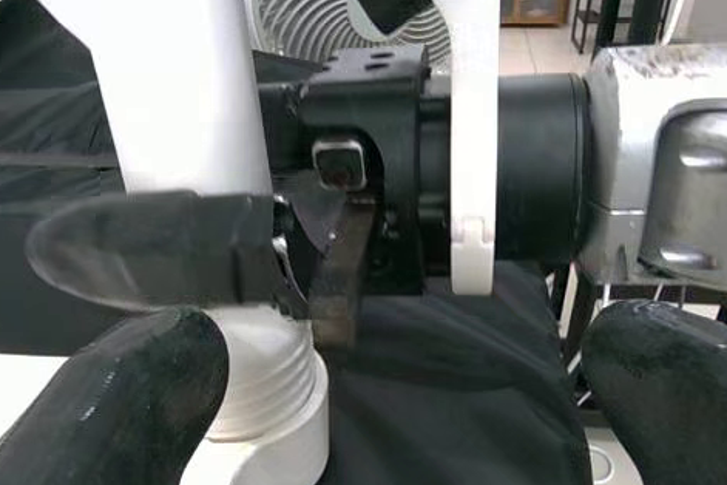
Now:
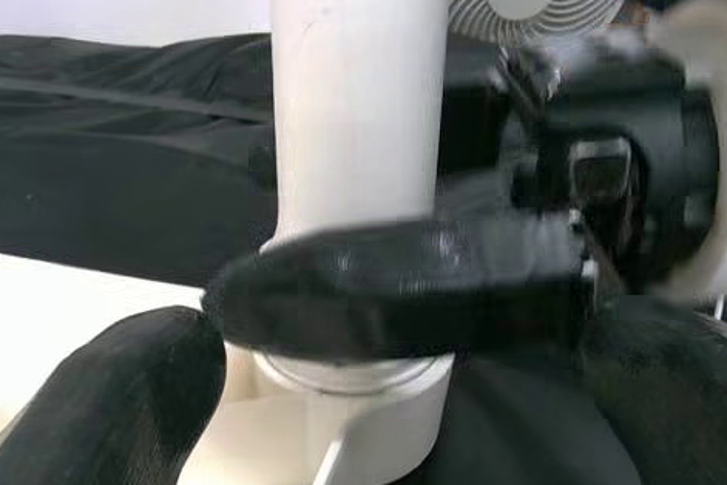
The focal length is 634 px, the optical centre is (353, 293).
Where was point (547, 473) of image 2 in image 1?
[420, 479]
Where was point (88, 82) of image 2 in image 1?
out of view
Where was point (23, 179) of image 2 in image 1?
out of view
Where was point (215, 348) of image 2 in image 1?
on the gripper
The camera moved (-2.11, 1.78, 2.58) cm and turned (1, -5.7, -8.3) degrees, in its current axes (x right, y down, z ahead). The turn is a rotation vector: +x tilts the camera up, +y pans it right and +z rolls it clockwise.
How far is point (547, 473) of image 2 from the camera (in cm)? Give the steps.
Match in image 1: (420, 479)
Lens distortion: small
With the camera's turn undone = (420, 479) rotated by (-1, 5.7, 8.3) degrees = (456, 506)
Parallax in x = 456 - 547 = -91 px
Pixels from centre = 456 - 353 = 103 px
Depth = (focal length * move right - pixels from centre * move ahead) / parallax = (634 * (-2.11) - 103 * 2.58) / (-91) = (-1337.74 - 265.74) / (-91) = -1603.48 / (-91) = 17.6 cm
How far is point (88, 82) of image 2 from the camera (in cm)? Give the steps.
Match in image 1: out of view, so can't triangulate
Estimated depth ~ 45.0 cm
